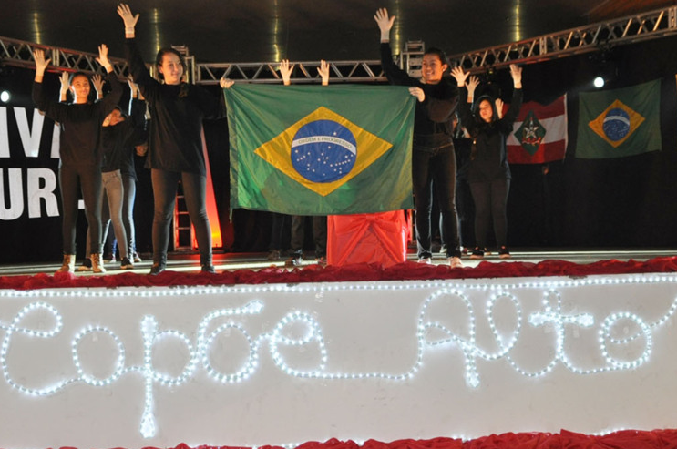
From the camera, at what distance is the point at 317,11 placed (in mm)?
12332

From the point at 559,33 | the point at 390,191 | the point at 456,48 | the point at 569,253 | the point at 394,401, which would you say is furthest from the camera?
the point at 456,48

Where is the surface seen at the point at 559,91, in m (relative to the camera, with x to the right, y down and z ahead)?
(3.29, -1.99, 11.23)

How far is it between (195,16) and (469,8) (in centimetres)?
458

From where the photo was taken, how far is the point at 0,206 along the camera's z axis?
922 centimetres

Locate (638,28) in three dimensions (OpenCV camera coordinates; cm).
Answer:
(394, -257, 992)

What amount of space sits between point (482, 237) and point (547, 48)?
5084 millimetres

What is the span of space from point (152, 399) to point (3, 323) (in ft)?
2.41

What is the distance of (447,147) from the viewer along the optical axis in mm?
5312

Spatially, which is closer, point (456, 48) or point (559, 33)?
point (559, 33)

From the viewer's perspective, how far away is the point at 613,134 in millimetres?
10494

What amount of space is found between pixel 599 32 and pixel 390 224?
5863mm

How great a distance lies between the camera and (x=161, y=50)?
493cm

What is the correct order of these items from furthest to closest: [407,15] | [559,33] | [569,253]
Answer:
[407,15]
[559,33]
[569,253]

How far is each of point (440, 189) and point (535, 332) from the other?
6.93ft

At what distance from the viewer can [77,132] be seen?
17.3 feet

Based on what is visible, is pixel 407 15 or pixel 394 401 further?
pixel 407 15

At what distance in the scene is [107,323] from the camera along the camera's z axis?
10.6ft

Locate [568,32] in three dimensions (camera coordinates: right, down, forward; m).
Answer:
(3.12, -2.62, 10.25)

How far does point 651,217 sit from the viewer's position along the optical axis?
397 inches

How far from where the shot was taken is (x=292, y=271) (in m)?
3.54

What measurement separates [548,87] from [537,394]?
8819mm

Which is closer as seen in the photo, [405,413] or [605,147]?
[405,413]
